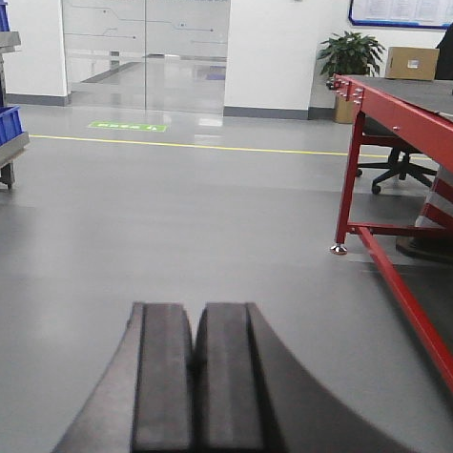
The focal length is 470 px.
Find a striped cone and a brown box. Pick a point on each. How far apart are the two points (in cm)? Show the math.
Striped cone: pixel (445, 207), depth ≈ 218.6 cm
Brown box: pixel (407, 62), depth ≈ 233.9 cm
Difference in the image plane ≈ 72.1 cm
Depth difference = 233.9 - 218.6 = 15.3 cm
Distance = sqrt(difference in the image plane^2 + depth difference^2) = sqrt(72.1^2 + 15.3^2) = 73.7 cm
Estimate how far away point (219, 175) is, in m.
3.275
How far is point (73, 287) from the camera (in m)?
1.870
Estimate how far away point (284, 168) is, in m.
3.503
